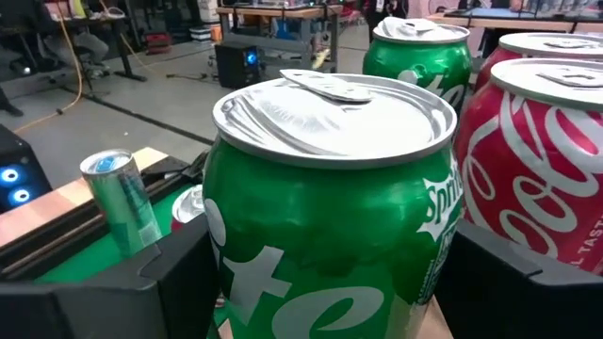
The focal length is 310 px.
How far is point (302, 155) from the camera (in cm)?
5.9
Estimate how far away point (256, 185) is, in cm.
6.4
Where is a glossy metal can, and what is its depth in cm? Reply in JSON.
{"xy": [109, 169], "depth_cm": 32.1}
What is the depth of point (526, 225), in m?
0.107
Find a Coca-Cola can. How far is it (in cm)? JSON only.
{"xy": [529, 142], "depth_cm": 9.9}
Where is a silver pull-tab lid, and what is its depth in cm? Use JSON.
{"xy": [318, 83], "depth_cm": 8.1}
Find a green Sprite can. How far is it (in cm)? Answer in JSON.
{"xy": [334, 188], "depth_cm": 6.0}
